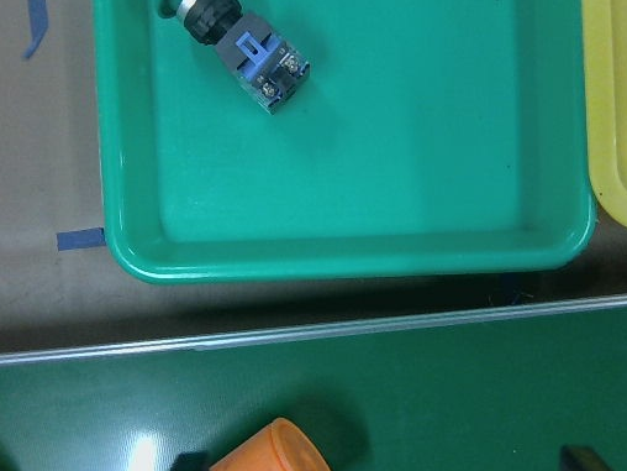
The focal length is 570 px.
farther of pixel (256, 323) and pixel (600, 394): pixel (256, 323)
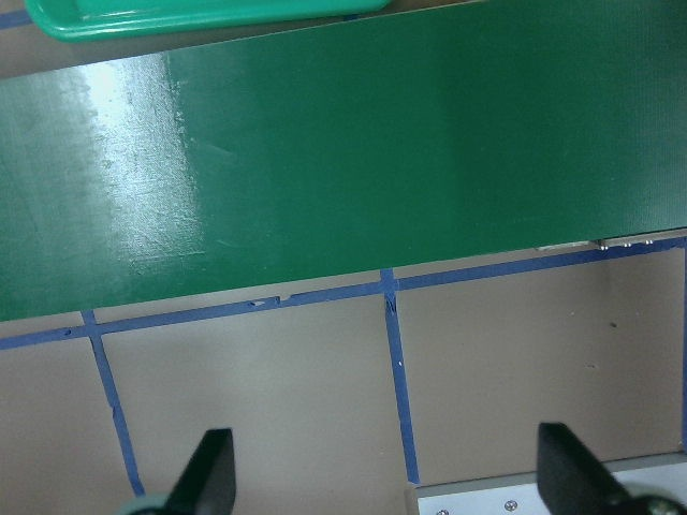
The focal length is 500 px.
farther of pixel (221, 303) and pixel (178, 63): pixel (221, 303)
